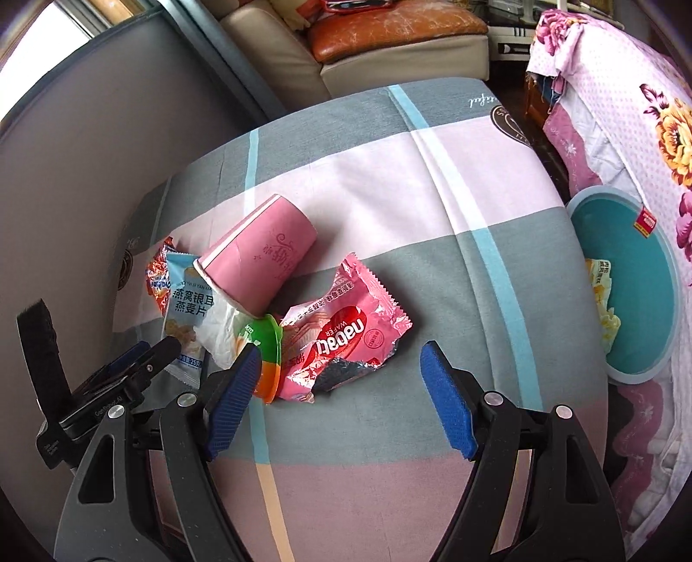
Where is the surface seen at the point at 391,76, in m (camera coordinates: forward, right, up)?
(0.719, 0.171, 0.705)

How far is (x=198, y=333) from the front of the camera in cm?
21.7

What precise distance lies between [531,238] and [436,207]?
0.276ft

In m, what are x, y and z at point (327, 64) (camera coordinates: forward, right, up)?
(0.692, -0.049, 0.731)

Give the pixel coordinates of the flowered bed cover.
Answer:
(627, 108)

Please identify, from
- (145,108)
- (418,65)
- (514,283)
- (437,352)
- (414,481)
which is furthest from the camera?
(418,65)

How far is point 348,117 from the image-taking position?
285mm

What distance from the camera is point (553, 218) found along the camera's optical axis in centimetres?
16.4

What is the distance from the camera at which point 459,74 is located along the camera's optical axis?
705mm

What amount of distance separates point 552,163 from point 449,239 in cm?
88.5

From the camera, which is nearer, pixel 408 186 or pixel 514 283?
pixel 514 283

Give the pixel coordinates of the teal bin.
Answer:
(639, 241)

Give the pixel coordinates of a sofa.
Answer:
(389, 39)

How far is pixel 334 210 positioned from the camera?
0.239 metres

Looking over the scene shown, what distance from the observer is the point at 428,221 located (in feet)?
0.667

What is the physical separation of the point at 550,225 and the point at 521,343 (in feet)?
0.328

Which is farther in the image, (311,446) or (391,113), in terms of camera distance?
(391,113)

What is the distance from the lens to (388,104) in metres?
0.272

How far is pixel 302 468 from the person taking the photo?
16.7cm

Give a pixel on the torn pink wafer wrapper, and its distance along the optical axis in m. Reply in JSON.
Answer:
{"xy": [346, 342], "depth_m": 0.171}

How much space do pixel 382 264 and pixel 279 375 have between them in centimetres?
11.2
